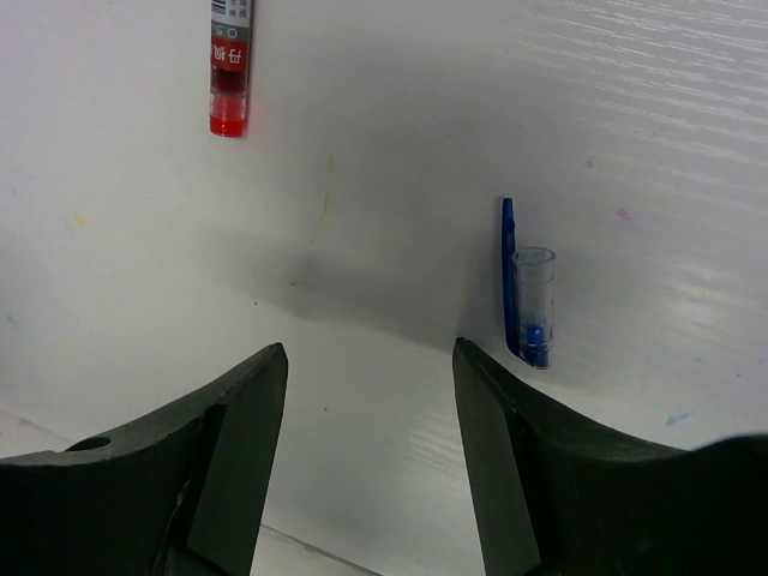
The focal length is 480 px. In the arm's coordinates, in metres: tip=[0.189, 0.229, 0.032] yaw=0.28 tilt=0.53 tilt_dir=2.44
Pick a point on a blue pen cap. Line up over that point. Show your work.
Blue pen cap: pixel (527, 289)
Going straight down, the gripper lands at: (379, 337)
Gap right in the image ≈ 0.046 m
Gap up in the image ≈ 0.024 m
Image right, in the arm's axes = (cos(yaw), sin(yaw)) = (cos(0.28), sin(0.28)) = (0.961, 0.276)
Image up, in the arm's axes = (-sin(yaw), cos(yaw)) = (-0.276, 0.961)
Move = gap right * image right + gap up * image up = 0.046 * (0.961, 0.276) + 0.024 * (-0.276, 0.961) = (0.038, 0.036) m
New position = tip + move = (0.189, 0.229) + (0.038, 0.036) = (0.227, 0.265) m
Length of the move = sqrt(0.038^2 + 0.036^2) = 0.052 m
Lined up before the move (within 0.02 m)? 0.052 >= 0.02, so no
